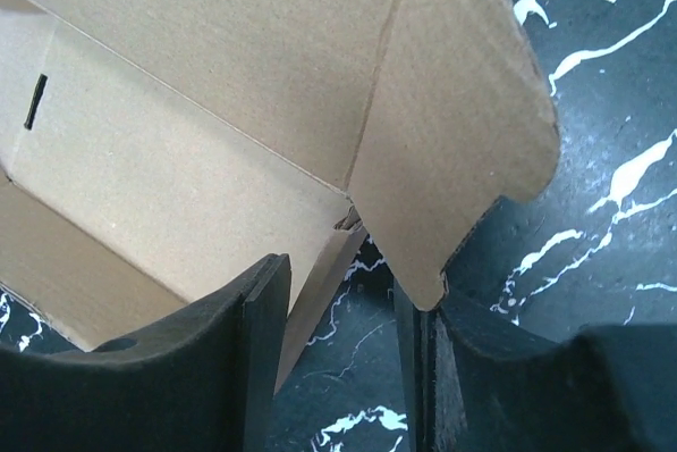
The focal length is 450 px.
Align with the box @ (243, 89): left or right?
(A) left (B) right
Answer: A
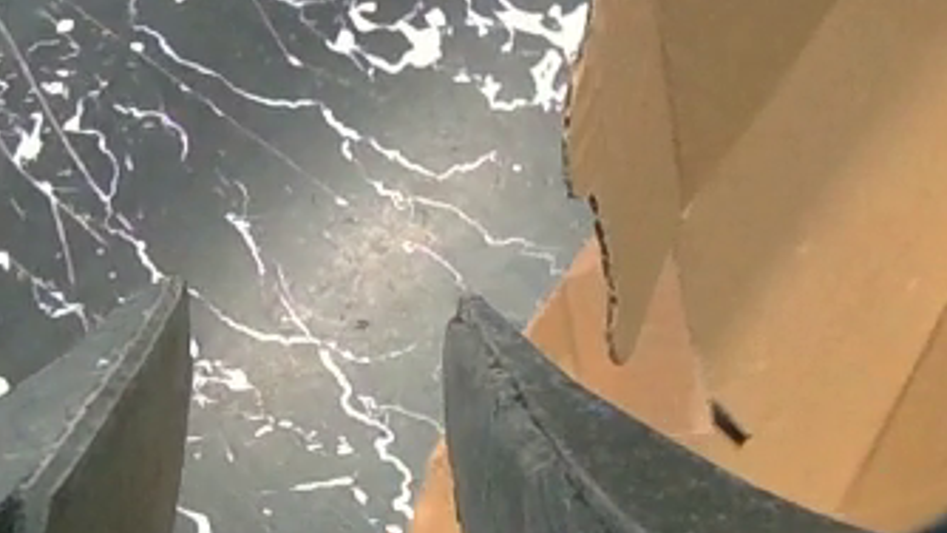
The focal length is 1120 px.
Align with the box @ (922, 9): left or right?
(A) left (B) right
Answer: B
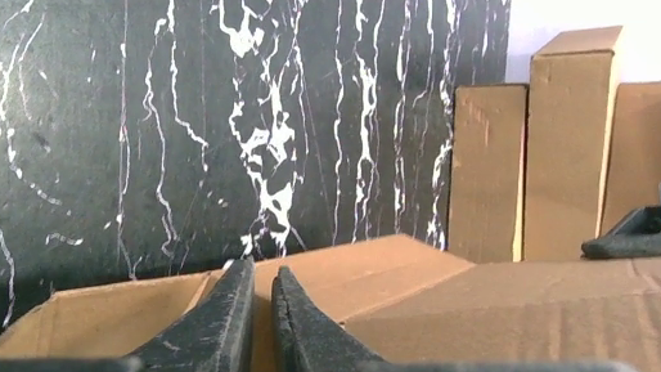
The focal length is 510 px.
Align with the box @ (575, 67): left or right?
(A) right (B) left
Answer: A
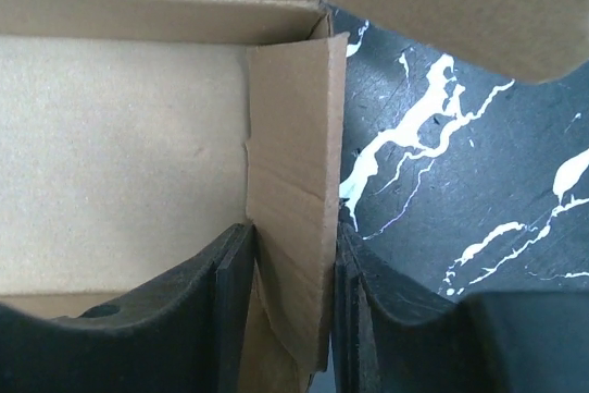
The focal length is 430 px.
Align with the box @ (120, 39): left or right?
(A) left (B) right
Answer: A
